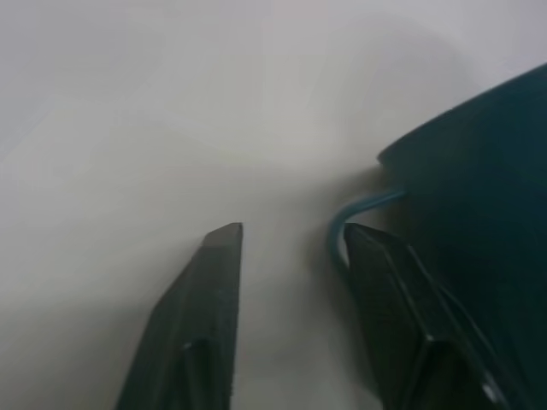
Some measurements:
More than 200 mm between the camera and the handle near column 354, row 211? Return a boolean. false
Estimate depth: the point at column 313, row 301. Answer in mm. 98 mm
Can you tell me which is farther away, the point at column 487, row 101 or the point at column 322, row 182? the point at column 322, row 182
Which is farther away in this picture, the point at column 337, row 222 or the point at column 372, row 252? the point at column 337, row 222
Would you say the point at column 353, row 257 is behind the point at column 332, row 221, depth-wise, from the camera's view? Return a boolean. false
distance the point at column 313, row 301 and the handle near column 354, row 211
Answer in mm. 30 mm
